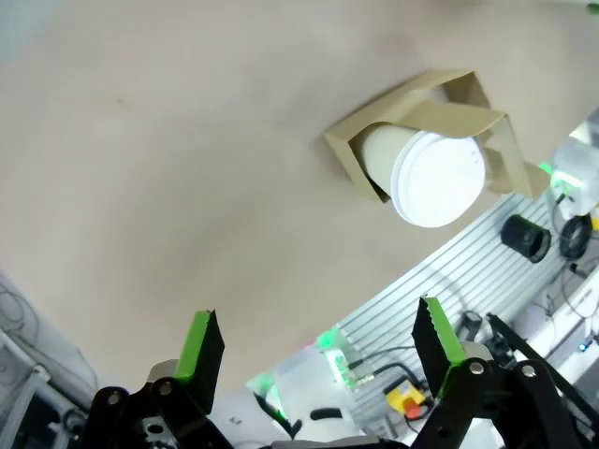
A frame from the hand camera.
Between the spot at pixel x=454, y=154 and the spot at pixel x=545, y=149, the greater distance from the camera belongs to the spot at pixel x=545, y=149.
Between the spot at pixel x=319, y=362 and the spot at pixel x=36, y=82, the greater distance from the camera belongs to the spot at pixel x=319, y=362.
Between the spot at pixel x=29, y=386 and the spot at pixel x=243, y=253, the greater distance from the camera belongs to the spot at pixel x=29, y=386.
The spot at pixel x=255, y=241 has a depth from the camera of 17.3 inches.
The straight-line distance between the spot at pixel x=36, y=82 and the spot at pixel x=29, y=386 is 67.7 inches.
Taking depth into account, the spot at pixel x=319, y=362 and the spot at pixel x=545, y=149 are 23.6 inches apart.
